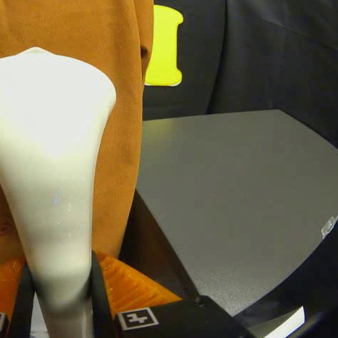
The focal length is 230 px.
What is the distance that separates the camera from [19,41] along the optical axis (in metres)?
0.103

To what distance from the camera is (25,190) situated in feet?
0.310

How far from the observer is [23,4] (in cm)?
9.1

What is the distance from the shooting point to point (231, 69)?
2.983 feet

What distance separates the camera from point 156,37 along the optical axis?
0.654 metres

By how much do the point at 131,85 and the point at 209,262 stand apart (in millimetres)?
172

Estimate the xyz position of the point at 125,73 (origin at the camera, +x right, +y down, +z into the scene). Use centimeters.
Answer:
(-2.6, -7.9, 15.4)

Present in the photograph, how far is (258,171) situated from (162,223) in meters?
0.182

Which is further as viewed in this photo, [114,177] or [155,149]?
[155,149]

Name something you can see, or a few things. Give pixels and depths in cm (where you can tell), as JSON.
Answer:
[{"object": "white garment steamer", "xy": [37, 133]}, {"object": "grey tabletop", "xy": [242, 189], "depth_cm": 27.6}]

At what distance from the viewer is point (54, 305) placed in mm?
100

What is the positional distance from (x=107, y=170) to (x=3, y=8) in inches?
6.31

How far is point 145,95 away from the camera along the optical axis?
770mm

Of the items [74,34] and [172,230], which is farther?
[172,230]

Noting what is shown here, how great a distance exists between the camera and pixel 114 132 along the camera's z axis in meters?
0.172

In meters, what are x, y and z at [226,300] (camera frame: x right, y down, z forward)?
(0.061, 0.113, 0.154)

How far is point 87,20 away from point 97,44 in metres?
0.021

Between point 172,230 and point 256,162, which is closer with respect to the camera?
point 172,230
